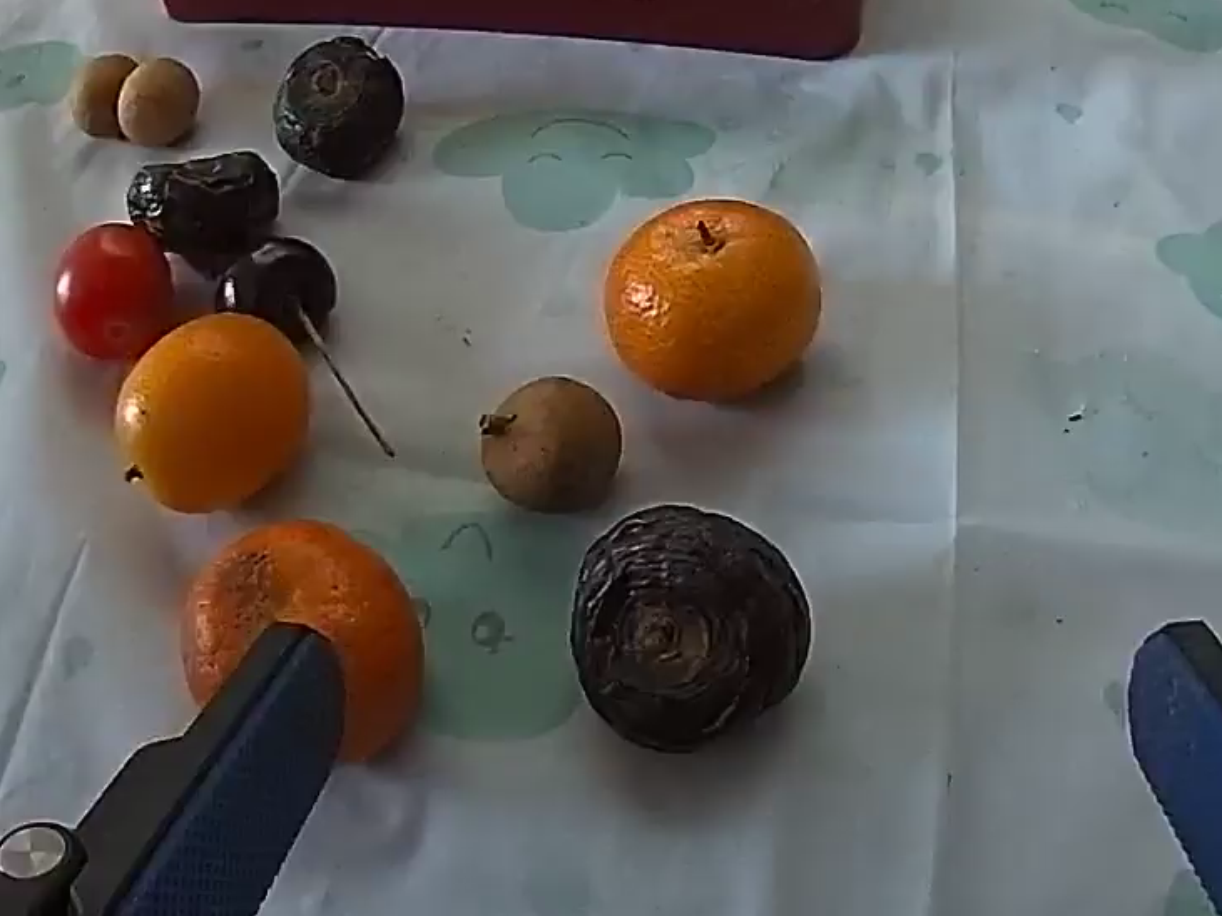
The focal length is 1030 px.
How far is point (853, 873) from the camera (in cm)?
15.1
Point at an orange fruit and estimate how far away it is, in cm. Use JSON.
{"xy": [712, 293], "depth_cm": 18.8}
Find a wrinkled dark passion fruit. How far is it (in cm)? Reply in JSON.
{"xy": [684, 617], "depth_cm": 15.6}
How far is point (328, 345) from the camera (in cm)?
21.5
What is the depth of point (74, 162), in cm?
25.4
